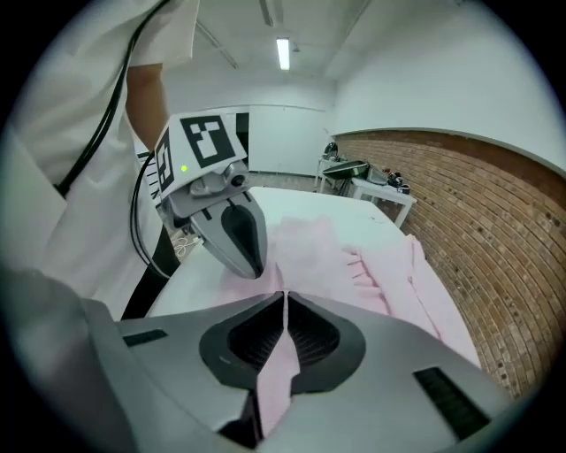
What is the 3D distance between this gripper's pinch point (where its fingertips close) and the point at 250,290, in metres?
0.10

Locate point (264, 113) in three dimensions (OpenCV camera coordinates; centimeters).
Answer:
(-62.8, -342.1, 320.4)

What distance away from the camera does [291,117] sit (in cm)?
320.1

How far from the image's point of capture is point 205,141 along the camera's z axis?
103mm

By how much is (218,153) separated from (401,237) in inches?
19.84

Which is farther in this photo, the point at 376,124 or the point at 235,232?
the point at 376,124

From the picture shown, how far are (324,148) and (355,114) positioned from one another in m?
1.75

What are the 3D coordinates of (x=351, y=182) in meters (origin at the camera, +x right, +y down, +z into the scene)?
(0.598, -0.423, 1.110)

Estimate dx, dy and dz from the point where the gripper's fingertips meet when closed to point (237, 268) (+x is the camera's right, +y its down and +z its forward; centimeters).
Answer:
(-4.8, -0.9, 3.5)

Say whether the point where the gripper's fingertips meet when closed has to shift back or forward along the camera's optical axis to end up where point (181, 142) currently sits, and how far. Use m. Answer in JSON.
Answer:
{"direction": "back", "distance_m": 0.021}

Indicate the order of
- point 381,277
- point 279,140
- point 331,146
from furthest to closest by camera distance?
point 279,140
point 331,146
point 381,277

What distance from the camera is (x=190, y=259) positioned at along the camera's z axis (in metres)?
0.23

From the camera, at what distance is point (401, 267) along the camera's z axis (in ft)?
0.77

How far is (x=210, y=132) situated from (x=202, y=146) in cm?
2.0

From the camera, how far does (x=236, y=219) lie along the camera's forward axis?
16.8 centimetres

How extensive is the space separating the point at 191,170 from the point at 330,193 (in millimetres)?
3130

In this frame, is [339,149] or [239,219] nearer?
[239,219]

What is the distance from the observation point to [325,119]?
3105 mm

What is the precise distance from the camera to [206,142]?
104mm

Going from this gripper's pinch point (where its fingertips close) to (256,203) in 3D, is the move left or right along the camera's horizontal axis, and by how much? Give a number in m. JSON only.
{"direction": "left", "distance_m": 0.034}

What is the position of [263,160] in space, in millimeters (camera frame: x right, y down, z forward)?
(-721, -2236, 4043)

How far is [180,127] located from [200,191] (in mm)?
64

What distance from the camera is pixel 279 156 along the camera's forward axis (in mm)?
3917

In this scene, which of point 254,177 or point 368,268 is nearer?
point 368,268

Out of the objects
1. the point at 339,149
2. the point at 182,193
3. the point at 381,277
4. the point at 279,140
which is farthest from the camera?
the point at 279,140

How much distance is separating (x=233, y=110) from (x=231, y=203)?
16.389 ft

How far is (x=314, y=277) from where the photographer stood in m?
0.21
